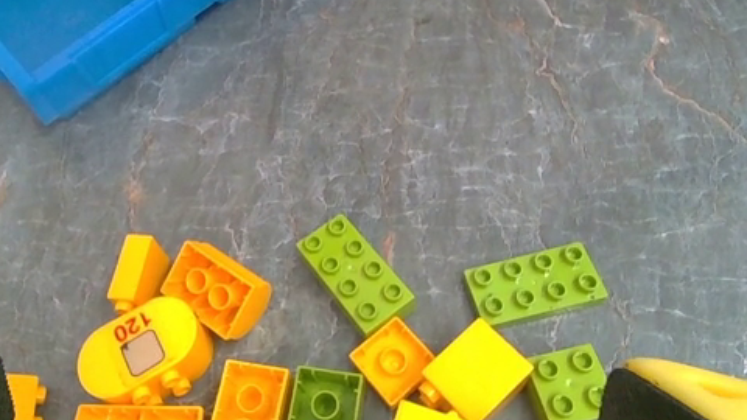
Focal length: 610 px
Input: Sweeping the lime green brick seen at (556, 280) closer to the orange brick seen at (251, 405): fingers go on which side of the lime green brick seen at (556, 280), left or right, in the camera view?
Output: right
Input: To come at the lime green brick seen at (556, 280) from its side facing away from the gripper, should you approach it from its right or left, in the camera's view?
Output: right
